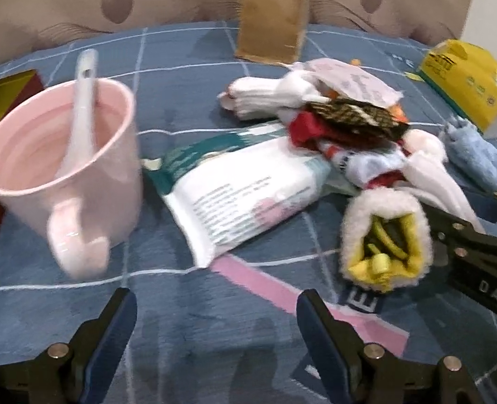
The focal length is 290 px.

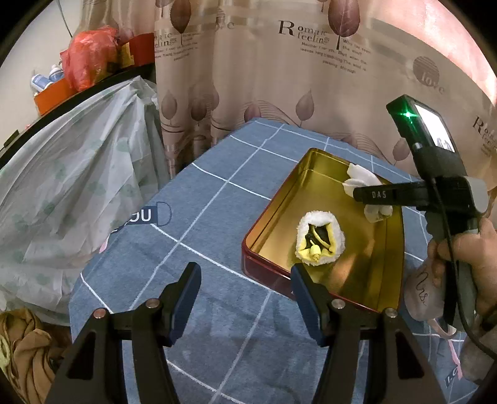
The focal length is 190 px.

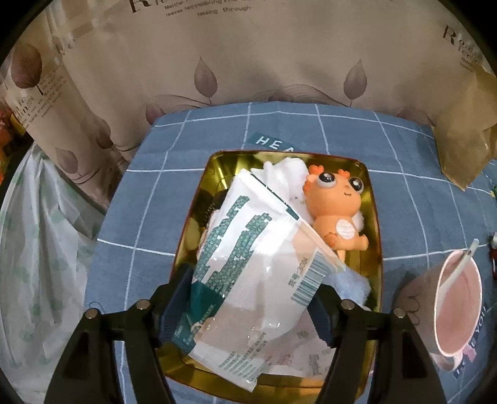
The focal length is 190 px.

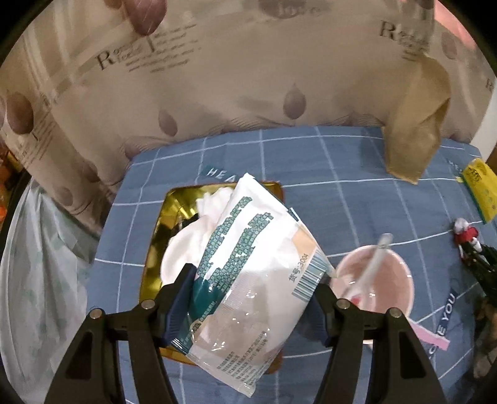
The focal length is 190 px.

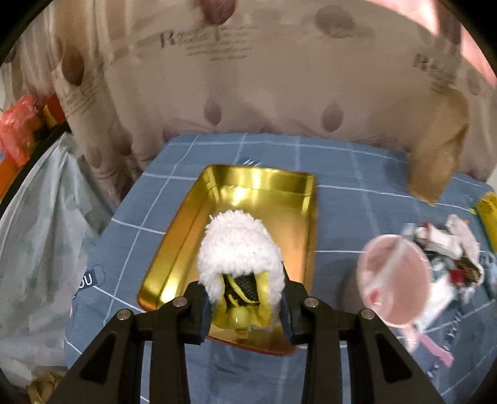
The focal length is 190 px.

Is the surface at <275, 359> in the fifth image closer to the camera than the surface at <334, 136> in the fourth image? yes
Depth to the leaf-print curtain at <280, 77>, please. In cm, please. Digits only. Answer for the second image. 38.9
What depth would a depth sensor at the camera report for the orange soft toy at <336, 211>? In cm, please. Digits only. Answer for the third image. 14.3
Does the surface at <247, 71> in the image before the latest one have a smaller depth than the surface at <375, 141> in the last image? yes
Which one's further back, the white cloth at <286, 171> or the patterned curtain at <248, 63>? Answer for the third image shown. patterned curtain
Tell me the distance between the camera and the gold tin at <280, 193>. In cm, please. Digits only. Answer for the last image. 30.5
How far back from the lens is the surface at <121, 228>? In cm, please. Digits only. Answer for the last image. 28.9
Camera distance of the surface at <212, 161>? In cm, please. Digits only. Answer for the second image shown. 33.0
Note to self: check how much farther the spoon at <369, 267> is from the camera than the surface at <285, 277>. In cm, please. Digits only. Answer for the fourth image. 7.2
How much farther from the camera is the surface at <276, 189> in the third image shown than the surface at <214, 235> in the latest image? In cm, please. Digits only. 8.3
